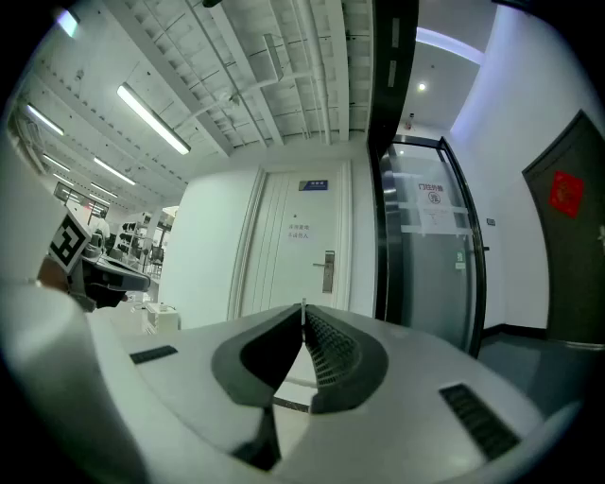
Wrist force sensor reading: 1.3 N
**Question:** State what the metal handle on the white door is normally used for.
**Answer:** Opening and closing the door.

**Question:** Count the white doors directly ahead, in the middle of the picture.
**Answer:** There is one white door.

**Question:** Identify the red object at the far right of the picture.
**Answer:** It is a red square decoration with a design on it, fixed to a dark door.

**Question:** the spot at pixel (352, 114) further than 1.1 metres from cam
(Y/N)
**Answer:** Y

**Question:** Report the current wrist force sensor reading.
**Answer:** The wrist force sensor reads 1.3 N.

